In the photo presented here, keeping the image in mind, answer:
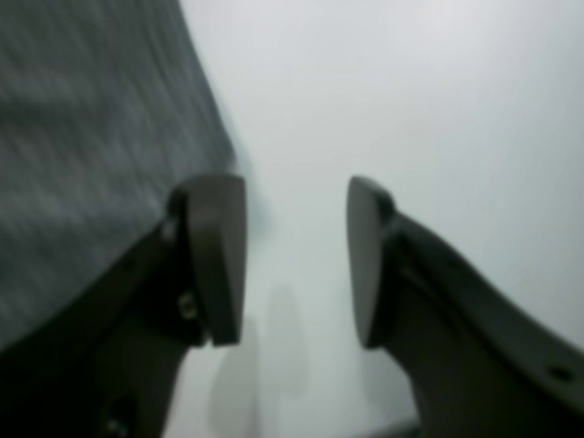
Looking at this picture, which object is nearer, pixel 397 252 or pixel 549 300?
pixel 397 252

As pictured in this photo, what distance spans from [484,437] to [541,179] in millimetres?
208

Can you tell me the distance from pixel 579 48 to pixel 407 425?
0.235 metres

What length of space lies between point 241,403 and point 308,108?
5.32 inches

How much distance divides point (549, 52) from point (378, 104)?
11.6cm

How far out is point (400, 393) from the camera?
0.200 metres

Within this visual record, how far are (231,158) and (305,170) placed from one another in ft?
0.110

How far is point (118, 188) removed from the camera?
0.161 m

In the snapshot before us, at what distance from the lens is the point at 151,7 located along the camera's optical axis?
0.164 meters

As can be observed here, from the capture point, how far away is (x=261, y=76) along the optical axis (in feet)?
0.585

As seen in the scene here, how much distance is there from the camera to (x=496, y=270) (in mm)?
217

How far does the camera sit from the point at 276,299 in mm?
180

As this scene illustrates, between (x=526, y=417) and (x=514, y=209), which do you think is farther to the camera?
(x=514, y=209)

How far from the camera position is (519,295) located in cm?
22.1

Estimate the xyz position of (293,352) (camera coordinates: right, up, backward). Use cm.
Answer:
(0.1, -6.1, -18.2)

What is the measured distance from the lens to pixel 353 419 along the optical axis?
7.52 inches

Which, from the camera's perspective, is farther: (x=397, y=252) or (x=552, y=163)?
(x=552, y=163)

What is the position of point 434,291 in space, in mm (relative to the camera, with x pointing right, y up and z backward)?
(26, -13, -72)

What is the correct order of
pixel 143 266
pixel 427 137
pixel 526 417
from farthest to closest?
1. pixel 427 137
2. pixel 143 266
3. pixel 526 417

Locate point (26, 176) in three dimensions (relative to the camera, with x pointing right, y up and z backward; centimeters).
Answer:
(-9.8, 1.6, -15.1)

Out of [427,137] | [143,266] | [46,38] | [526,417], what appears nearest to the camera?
[526,417]

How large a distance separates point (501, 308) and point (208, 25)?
6.22 inches

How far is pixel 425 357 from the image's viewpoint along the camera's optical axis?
0.252 ft
